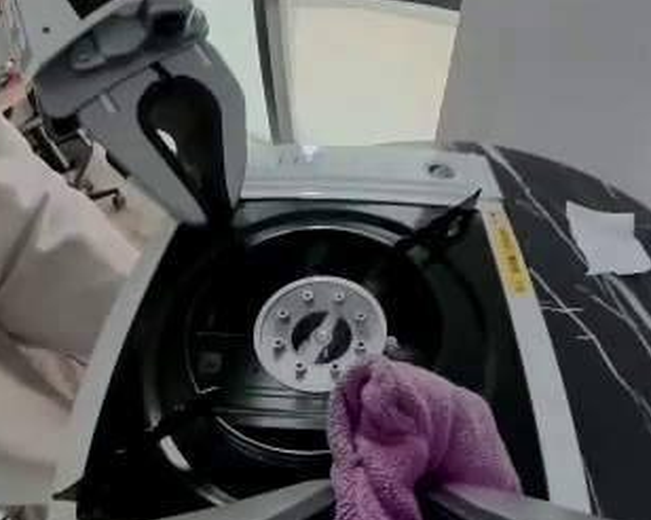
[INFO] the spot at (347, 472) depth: 86 millimetres
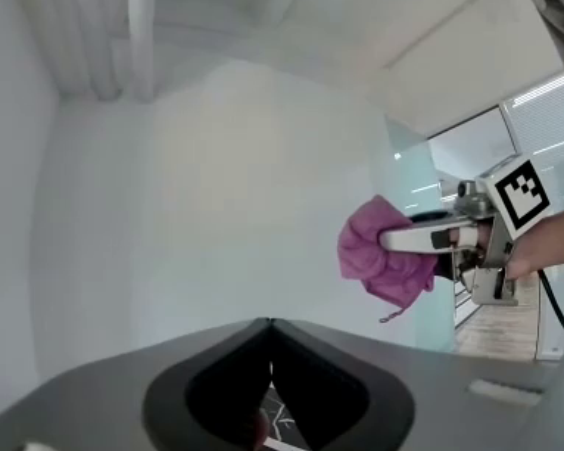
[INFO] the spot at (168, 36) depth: 1031 millimetres
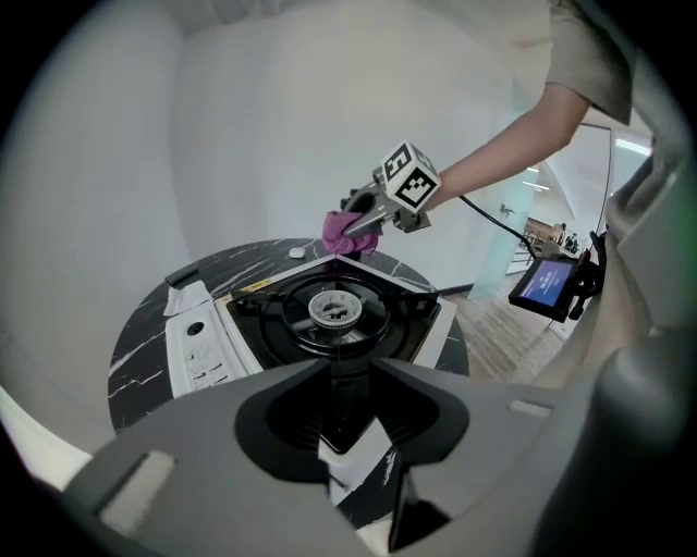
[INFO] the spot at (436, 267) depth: 1380 millimetres
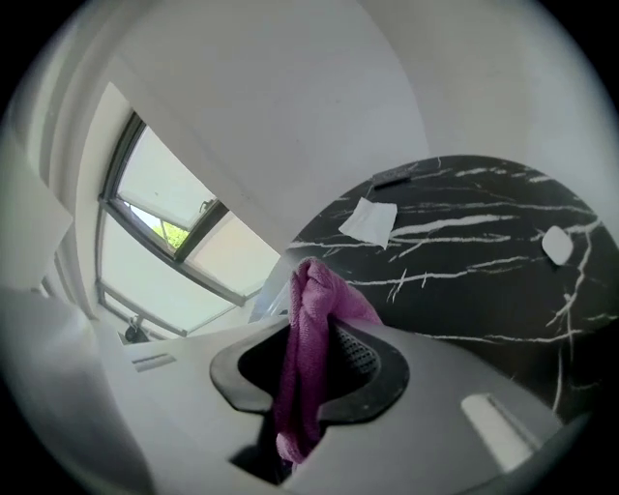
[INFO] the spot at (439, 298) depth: 148 millimetres
